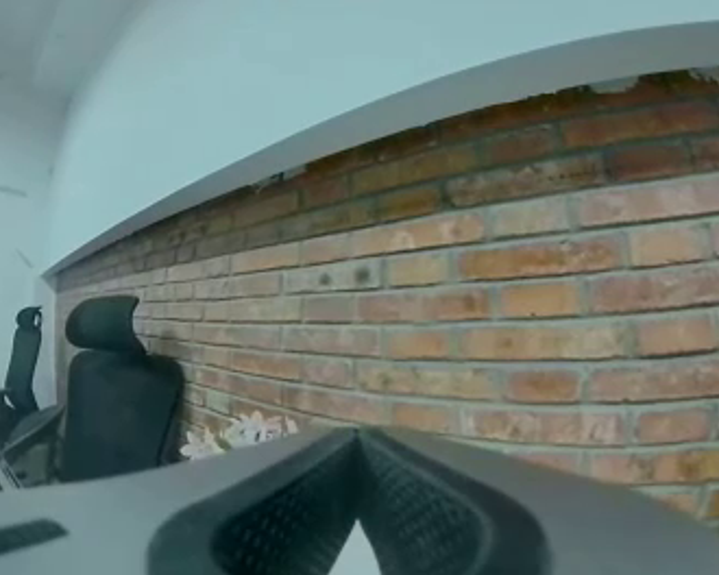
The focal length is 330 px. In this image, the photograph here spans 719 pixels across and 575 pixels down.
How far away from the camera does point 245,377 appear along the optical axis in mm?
747

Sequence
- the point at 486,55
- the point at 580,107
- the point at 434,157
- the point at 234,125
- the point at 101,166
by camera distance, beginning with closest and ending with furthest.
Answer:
the point at 486,55 < the point at 580,107 < the point at 434,157 < the point at 234,125 < the point at 101,166

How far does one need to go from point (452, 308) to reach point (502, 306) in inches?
2.99

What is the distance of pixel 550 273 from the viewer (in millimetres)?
424

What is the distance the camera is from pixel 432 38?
0.375 meters

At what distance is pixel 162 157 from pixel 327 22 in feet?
1.958

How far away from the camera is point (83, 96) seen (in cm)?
184.9

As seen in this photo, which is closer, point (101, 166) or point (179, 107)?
point (179, 107)

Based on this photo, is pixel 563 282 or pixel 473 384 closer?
pixel 563 282

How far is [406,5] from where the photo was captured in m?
0.398

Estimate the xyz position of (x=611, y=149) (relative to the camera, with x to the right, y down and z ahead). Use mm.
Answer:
(358, -189, 378)

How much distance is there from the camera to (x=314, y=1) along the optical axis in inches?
19.88

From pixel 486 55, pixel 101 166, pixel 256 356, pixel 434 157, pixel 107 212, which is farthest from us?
pixel 101 166

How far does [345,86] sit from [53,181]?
3.258 m

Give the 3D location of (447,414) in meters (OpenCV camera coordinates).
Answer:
(0.137, 0.199, 0.491)

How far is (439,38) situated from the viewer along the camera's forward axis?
1.214ft

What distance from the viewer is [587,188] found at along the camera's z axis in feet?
1.307

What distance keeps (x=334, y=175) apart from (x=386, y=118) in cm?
19.5

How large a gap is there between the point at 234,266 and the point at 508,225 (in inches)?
24.94

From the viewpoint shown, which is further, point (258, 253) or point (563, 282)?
point (258, 253)

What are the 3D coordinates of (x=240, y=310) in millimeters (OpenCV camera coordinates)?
(-287, 57, 767)

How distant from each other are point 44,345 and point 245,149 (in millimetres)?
3225

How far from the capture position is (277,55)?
546mm
